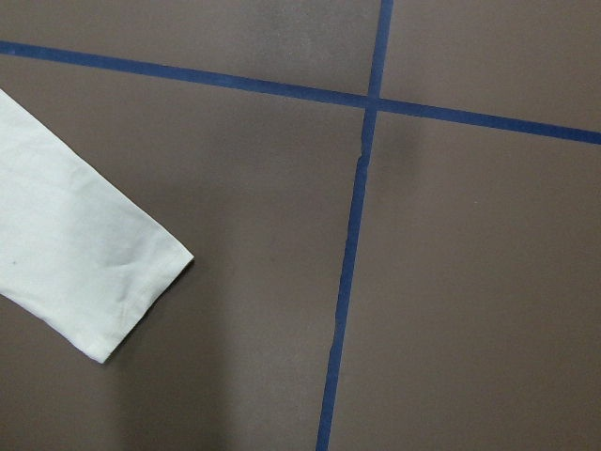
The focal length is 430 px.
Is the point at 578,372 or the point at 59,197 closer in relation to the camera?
the point at 59,197

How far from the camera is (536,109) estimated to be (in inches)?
14.22

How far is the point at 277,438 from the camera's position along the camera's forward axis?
1.184ft

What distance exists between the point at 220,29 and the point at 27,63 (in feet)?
0.506

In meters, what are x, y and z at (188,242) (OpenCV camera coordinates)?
(-0.093, 0.015, 0.354)

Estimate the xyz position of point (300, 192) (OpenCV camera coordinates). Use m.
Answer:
(-0.001, -0.026, 0.355)

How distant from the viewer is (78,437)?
0.353 m

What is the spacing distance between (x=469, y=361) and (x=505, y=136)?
19.1cm

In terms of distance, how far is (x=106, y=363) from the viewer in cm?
35.4

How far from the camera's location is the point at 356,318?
36.1cm

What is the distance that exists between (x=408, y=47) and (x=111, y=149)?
0.255 m

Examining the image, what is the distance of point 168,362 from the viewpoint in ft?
1.172

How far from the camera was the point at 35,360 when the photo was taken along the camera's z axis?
1.157 ft

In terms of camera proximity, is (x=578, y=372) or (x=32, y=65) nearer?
(x=32, y=65)

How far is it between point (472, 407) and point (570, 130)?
24.8 centimetres

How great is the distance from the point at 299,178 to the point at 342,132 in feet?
0.167

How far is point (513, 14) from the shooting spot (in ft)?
1.172

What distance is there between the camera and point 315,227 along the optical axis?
357 mm

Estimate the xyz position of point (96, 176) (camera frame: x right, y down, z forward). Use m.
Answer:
(-0.164, -0.038, 0.346)

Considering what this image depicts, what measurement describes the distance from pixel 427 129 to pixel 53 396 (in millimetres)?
376
